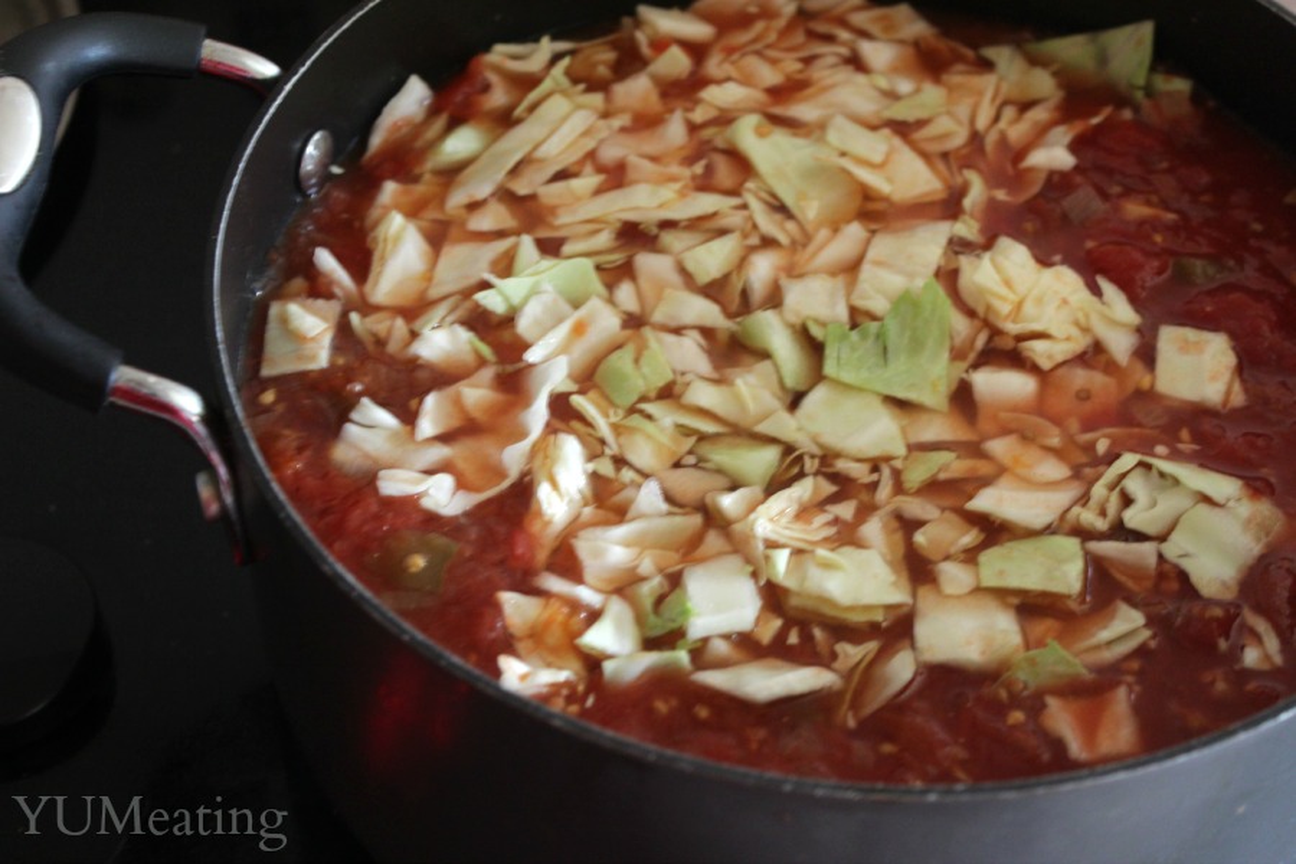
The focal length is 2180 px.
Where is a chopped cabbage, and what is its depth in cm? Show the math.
Location: (798, 172)
Endpoints: (733, 121), (853, 218)
Apparent span = √((853 - 733)² + (218 - 121)²) = 154 px
Physical span ≈ 4.0 cm
Depth = focal length · physical span / apparent span = 2180 · 4.0 / 154 = 56.6 cm
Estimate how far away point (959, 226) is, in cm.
55.7
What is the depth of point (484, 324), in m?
0.537
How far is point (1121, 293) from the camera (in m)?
0.546
